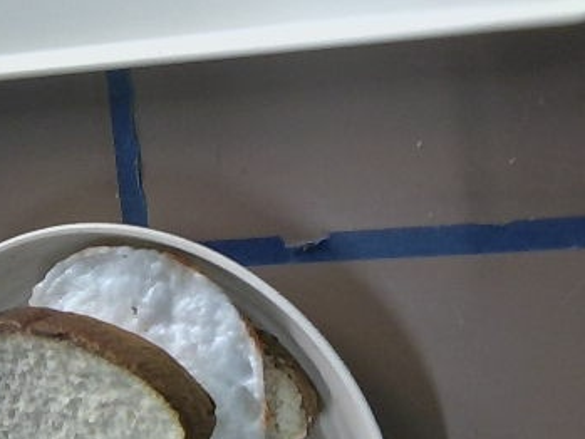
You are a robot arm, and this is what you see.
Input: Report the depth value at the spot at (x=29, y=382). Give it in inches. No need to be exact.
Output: 10in
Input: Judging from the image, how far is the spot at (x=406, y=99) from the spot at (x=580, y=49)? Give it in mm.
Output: 53mm
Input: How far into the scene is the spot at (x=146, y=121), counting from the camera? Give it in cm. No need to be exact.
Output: 27cm
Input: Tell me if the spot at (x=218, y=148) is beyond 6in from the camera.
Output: yes
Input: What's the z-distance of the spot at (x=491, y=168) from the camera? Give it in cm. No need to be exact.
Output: 25cm
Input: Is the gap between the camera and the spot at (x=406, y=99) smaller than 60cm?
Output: yes
